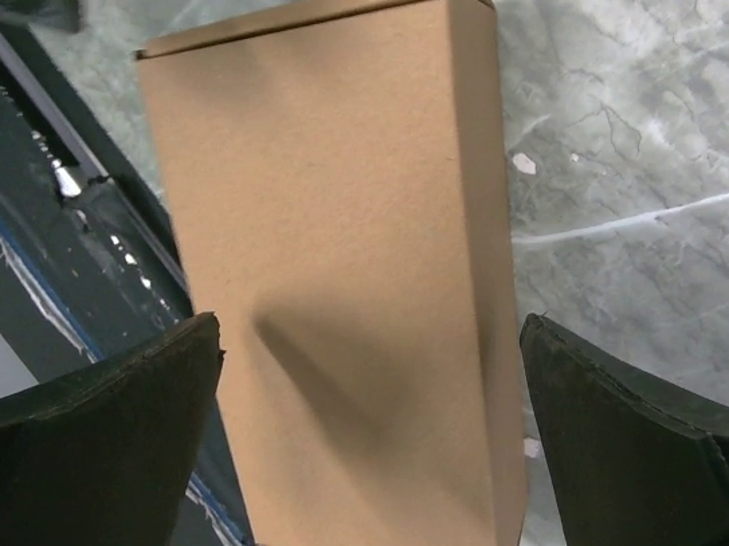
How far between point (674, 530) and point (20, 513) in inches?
3.48

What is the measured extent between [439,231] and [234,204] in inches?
2.37

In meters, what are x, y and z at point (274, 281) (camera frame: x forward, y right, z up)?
(0.154, -0.026, -0.002)

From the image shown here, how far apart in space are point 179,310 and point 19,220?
0.331ft

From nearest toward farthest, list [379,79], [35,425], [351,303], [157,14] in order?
[35,425] → [379,79] → [351,303] → [157,14]

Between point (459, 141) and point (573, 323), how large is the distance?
8.8 cm

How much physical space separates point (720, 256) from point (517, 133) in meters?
0.071

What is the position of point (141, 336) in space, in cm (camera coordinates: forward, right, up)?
(26.5, -11.0, -3.1)

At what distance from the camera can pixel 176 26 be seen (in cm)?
20.3

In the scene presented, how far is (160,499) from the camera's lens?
11.5 centimetres

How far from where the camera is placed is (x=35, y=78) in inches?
9.61

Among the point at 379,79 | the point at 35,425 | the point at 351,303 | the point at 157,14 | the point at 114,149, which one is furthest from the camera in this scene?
the point at 114,149

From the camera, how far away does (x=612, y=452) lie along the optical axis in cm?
8.9

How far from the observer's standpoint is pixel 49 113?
0.248m

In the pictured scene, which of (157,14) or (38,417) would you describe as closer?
(38,417)

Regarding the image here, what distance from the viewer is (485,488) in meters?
0.150

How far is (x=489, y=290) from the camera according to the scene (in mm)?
147

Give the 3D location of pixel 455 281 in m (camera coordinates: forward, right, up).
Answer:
(0.132, 0.023, -0.002)

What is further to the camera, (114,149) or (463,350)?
(114,149)

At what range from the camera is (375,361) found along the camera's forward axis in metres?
0.149

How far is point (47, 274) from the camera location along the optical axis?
0.277 metres

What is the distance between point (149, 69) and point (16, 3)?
6.1cm

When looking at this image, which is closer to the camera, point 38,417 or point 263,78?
point 38,417
